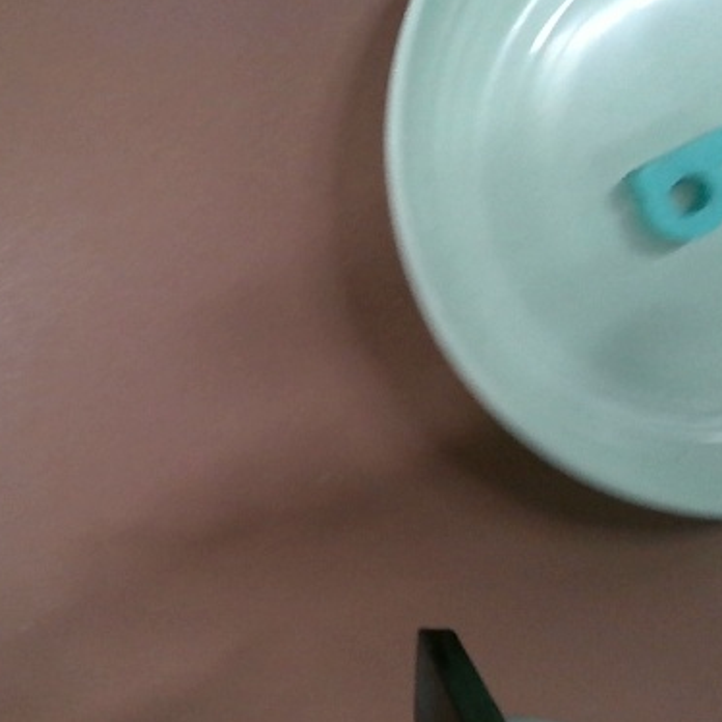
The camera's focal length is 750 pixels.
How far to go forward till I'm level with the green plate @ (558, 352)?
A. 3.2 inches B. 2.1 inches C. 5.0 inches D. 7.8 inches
B. 2.1 inches
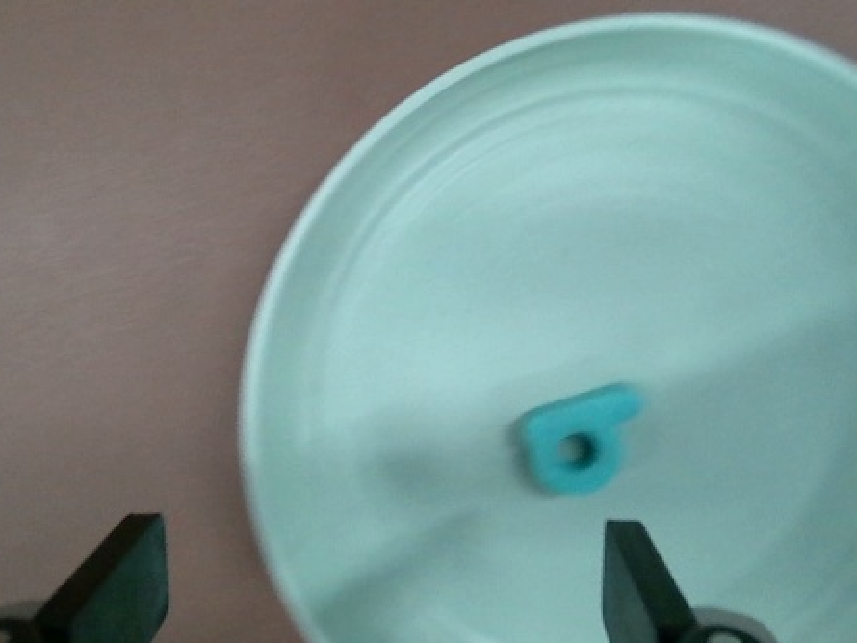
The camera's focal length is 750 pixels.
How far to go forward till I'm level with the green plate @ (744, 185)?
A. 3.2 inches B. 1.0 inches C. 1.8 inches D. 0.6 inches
C. 1.8 inches
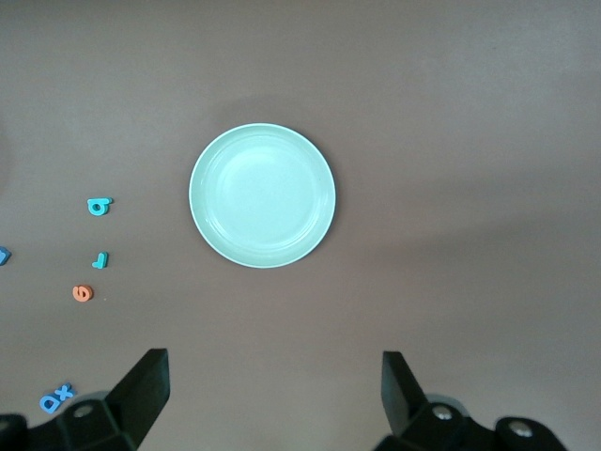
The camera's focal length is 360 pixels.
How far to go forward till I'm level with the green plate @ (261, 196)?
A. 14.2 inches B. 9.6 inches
A. 14.2 inches
